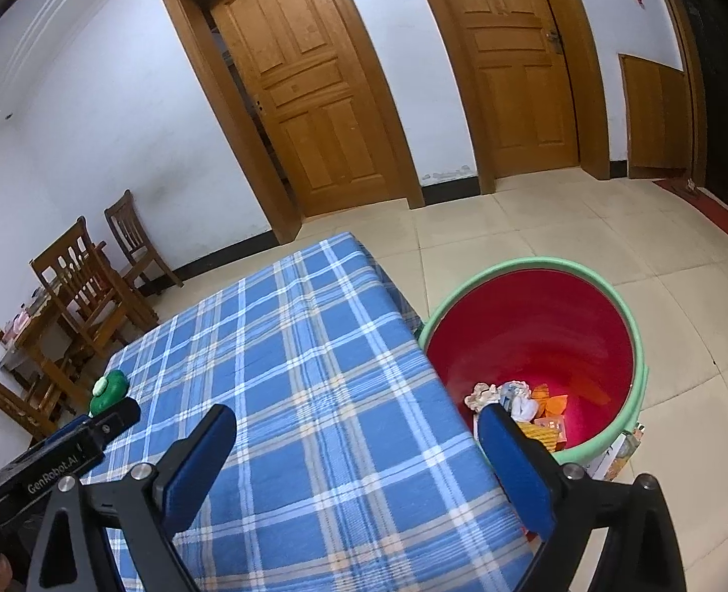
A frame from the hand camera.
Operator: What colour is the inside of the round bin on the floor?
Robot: The inside of the bin is red.
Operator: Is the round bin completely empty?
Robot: No, there is some rubbish in the bottom of it.
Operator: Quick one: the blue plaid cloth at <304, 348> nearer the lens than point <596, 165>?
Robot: Yes.
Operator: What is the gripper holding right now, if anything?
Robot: Nothing, its jaws are open.
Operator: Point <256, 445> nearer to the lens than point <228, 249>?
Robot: Yes.
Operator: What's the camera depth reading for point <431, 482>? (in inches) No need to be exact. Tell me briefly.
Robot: Judging by eye, point <431, 482> is 7in from the camera.
